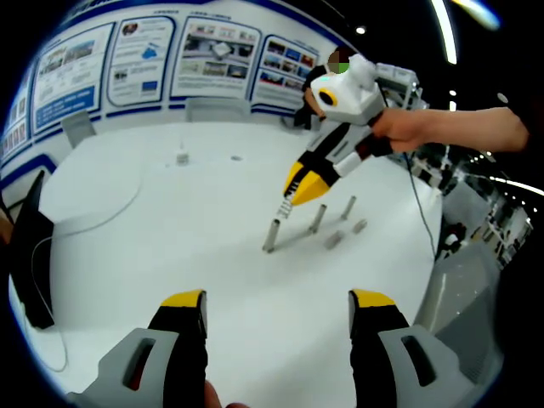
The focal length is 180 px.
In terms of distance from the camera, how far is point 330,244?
0.305 metres

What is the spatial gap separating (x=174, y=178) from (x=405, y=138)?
451 millimetres

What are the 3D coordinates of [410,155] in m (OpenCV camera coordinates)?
(2.668, -1.026, 2.701)

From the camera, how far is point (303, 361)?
0.471 ft

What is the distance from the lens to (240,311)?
184mm

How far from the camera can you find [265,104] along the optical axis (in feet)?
7.221

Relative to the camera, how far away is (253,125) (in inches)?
41.17

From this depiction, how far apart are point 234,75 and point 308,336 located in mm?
2367

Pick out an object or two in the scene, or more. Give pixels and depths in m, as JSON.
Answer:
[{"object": "spring", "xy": [288, 205], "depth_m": 0.233}]

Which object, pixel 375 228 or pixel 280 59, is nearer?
pixel 375 228

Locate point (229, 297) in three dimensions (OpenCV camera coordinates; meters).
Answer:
(-0.055, 0.107, 0.195)

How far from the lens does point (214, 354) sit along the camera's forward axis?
0.132m

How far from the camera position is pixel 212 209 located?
31.8 cm

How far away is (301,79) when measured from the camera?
2.183 meters

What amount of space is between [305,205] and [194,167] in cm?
30.0

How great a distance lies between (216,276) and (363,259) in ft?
0.831

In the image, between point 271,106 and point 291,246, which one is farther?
point 271,106

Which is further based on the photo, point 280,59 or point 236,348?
point 280,59
